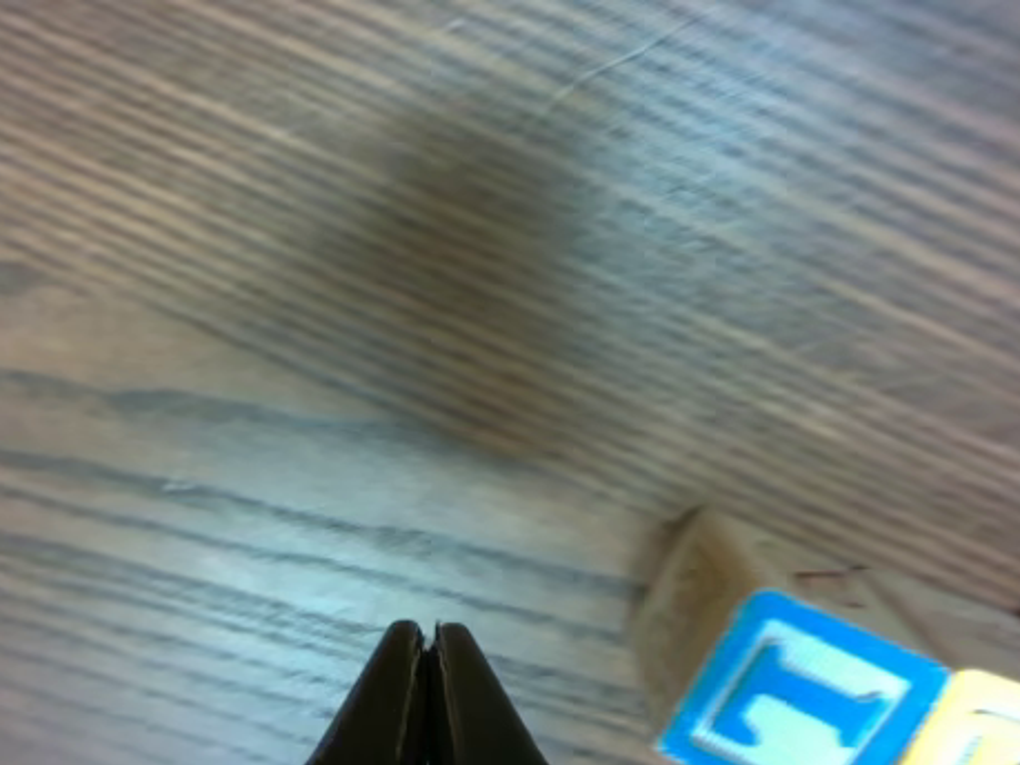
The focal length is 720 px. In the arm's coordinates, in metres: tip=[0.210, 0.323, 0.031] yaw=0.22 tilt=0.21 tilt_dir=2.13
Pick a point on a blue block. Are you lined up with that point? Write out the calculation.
Blue block: pixel (810, 701)
Going straight down, the gripper lands at: (440, 539)
Offset right in the picture ≈ 0.054 m
Offset up in the picture ≈ -0.009 m
Picture right, in the arm's axes = (cos(yaw), sin(yaw)) = (cos(0.22), sin(0.22)) = (0.976, 0.218)
Picture up, in the arm's axes = (-sin(yaw), cos(yaw)) = (-0.218, 0.976)
Move = offset right * picture right + offset up * picture up = 0.054 * (0.976, 0.218) + (-0.009) * (-0.218, 0.976) = (0.055, 0.003) m
New position = tip + move = (0.210, 0.323) + (0.055, 0.003) = (0.265, 0.326) m
Length of the move = sqrt(0.055^2 + 0.003^2) = 0.055 m
Lined up (within 0.02 m)? 0.055 >= 0.02, so no
